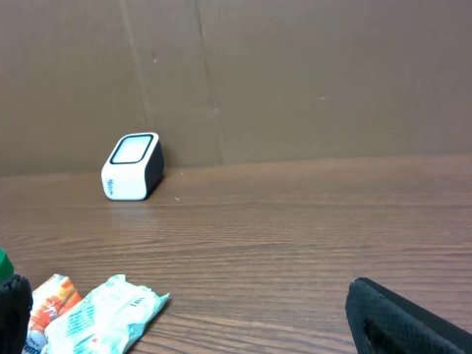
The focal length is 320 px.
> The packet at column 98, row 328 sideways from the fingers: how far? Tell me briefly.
Should be 9.2 cm left.
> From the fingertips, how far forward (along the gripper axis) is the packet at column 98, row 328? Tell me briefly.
Something like 13.8 cm.
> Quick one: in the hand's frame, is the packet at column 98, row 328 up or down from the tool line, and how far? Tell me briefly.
18.2 cm down.
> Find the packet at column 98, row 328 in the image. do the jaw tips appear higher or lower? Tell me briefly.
In the image, the jaw tips appear higher than the packet at column 98, row 328.
